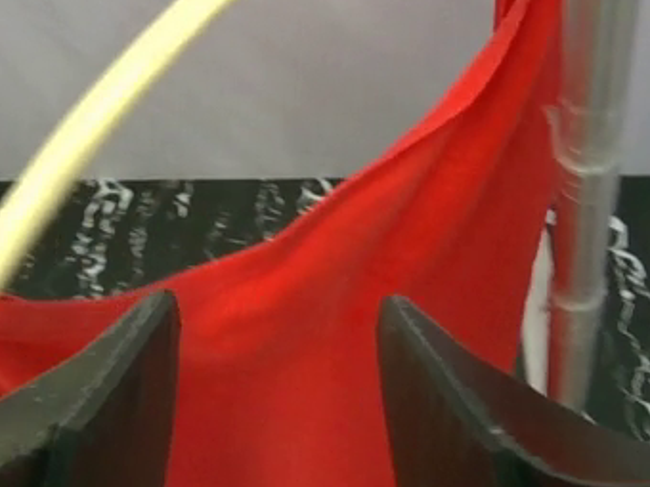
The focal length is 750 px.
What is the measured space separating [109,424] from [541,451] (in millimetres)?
50

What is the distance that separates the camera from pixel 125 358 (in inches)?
4.13

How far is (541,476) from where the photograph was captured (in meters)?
0.063

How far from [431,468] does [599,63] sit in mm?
163

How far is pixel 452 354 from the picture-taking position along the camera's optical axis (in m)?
0.108

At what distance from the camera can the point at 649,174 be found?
0.675 metres

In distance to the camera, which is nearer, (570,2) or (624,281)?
(570,2)

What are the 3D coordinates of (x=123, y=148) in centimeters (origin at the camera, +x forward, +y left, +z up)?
(71.9, 19.8, 9.4)

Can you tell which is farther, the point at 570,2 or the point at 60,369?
the point at 570,2

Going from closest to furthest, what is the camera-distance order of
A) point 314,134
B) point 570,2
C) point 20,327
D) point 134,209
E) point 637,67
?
point 20,327
point 570,2
point 637,67
point 314,134
point 134,209

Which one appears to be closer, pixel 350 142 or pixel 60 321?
pixel 60 321

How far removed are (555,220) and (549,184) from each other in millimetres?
28

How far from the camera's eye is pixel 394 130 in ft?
2.165

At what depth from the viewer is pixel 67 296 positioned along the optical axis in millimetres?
696

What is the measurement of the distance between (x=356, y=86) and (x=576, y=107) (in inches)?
15.29

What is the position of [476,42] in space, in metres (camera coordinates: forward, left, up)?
(0.563, -0.113, 0.151)

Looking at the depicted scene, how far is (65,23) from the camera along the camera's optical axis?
0.578 m

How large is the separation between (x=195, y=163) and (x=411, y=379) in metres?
0.645

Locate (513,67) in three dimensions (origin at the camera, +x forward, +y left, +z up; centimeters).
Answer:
(23.2, -5.8, 5.4)

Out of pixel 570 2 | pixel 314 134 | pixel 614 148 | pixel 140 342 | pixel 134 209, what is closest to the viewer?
pixel 140 342

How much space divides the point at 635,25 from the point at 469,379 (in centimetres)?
15.1

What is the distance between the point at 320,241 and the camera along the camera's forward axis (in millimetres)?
205

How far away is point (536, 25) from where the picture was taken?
0.758ft
